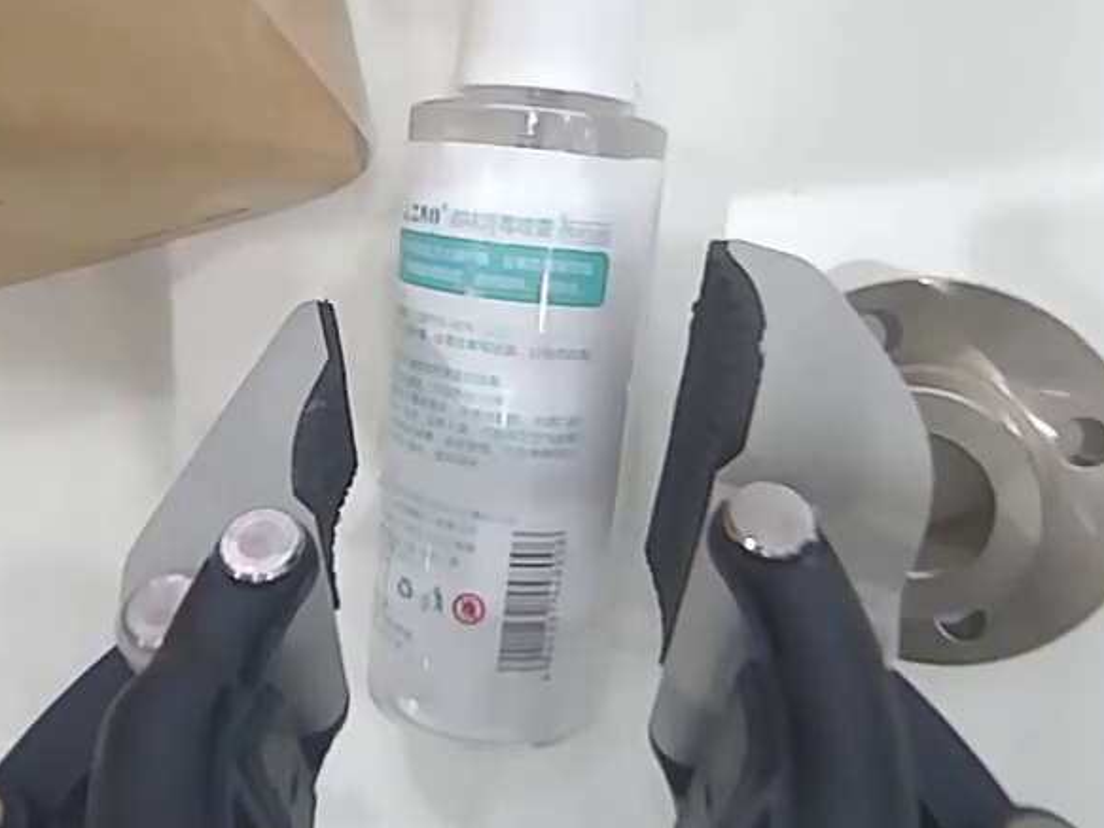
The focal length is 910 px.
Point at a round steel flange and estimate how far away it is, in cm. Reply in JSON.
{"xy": [1017, 499], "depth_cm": 11.0}
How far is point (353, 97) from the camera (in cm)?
17.2
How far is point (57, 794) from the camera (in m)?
0.072
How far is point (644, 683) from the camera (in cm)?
15.9
